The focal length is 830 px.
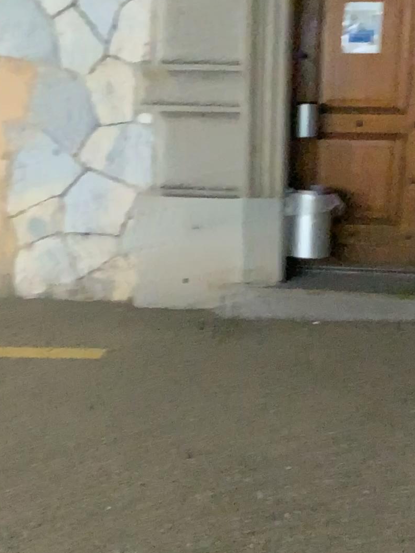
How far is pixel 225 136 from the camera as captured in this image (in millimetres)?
4963

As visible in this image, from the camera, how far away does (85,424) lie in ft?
12.0

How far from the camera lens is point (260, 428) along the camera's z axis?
3.58 metres

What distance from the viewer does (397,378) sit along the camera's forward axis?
160 inches

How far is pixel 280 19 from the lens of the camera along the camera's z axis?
187 inches

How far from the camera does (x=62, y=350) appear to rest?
4.59m

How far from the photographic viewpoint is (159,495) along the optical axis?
3.07m

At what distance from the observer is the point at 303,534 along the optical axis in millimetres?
2796
